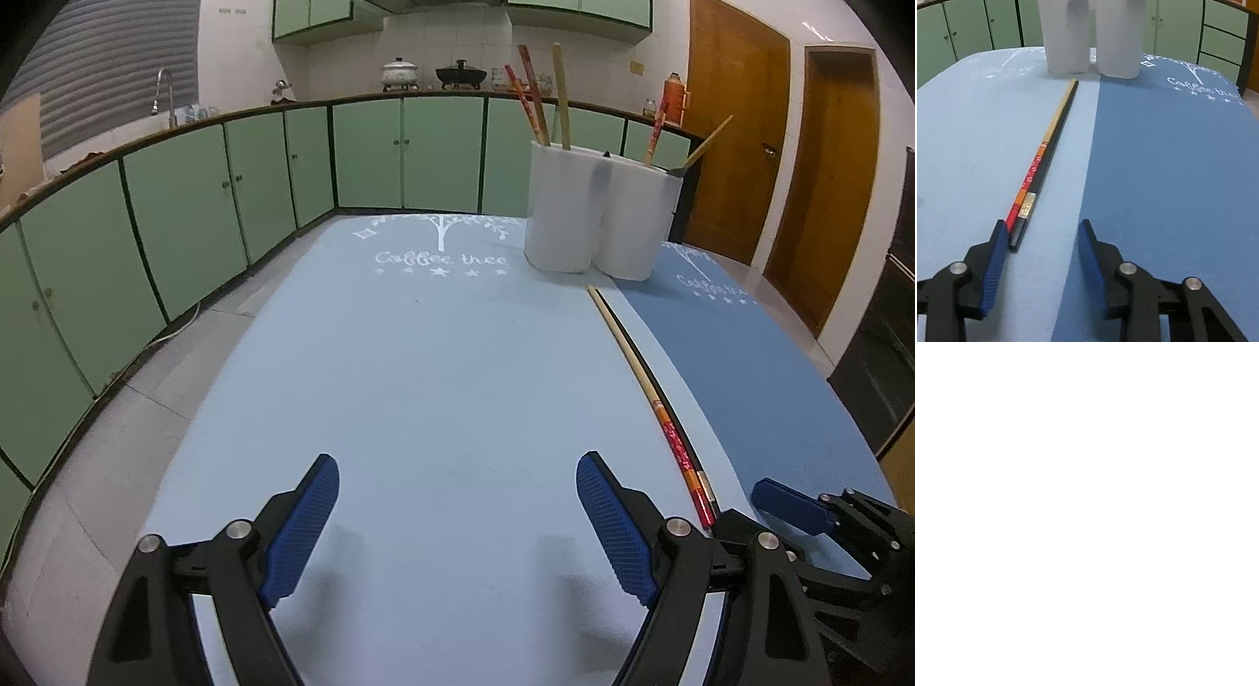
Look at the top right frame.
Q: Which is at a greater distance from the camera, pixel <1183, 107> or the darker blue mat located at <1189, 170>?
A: It's pixel <1183, 107>.
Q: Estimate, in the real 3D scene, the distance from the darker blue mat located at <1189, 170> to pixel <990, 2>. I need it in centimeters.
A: It's about 207.6 cm.
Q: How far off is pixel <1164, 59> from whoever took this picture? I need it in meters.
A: 0.396 m, roughly.
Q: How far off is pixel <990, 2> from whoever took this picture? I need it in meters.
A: 1.397 m or so.
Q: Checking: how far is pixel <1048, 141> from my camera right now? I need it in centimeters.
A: Looks like 19.1 cm.
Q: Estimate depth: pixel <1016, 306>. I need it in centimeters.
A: About 9.8 cm from the camera.
